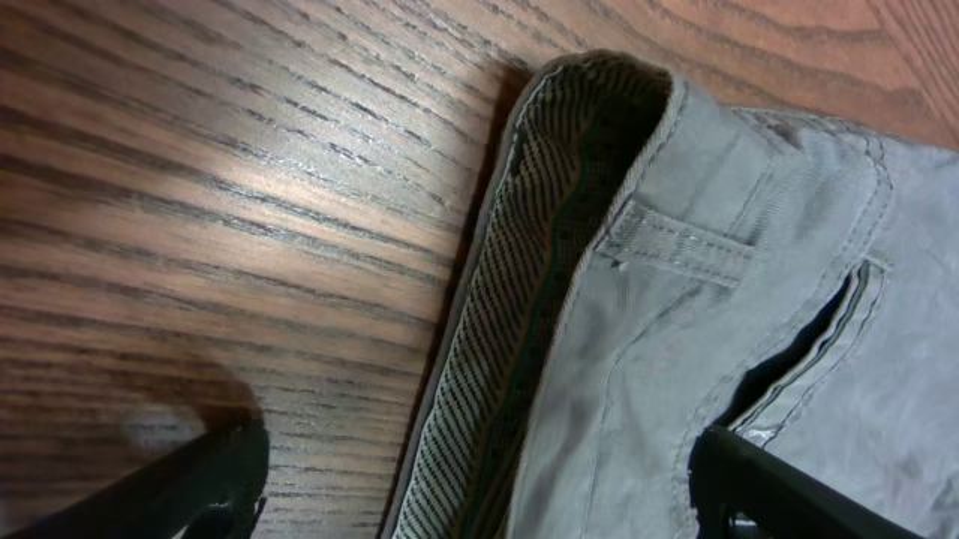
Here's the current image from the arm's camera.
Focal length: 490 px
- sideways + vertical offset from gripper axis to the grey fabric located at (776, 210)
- right: 69 millimeters and up: 35 millimeters
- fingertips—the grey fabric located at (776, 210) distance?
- 86 millimeters
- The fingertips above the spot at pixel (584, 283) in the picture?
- no
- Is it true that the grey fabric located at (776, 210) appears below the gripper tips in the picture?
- no
